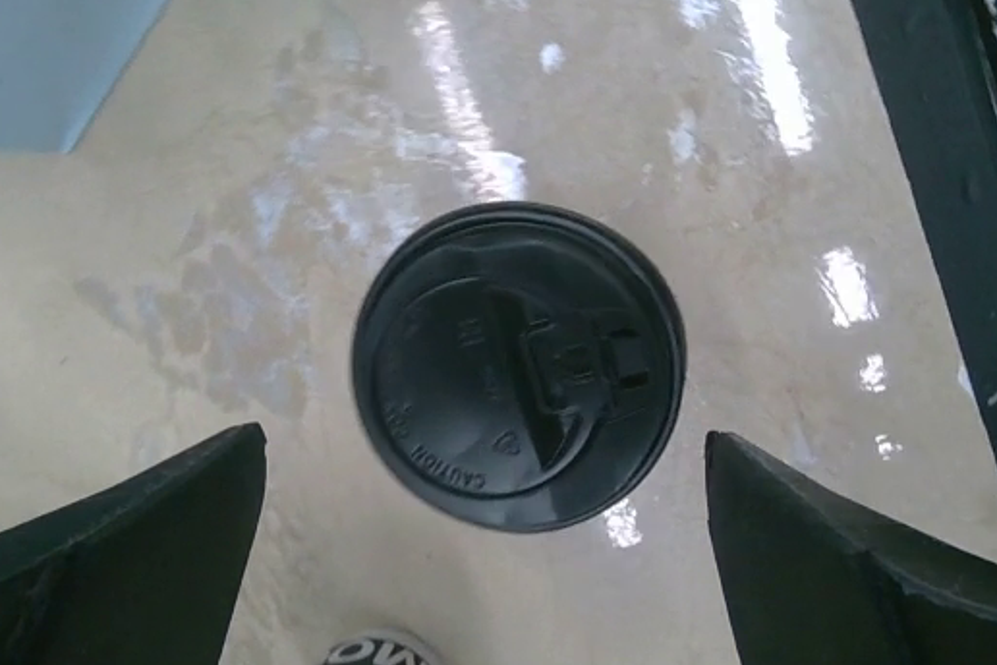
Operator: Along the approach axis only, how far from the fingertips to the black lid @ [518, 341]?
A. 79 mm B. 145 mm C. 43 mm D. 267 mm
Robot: C. 43 mm
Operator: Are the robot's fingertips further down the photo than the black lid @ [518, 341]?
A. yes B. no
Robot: A. yes
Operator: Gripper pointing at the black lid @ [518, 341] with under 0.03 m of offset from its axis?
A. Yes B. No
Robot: A. Yes
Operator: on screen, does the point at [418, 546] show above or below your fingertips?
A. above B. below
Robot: B. below
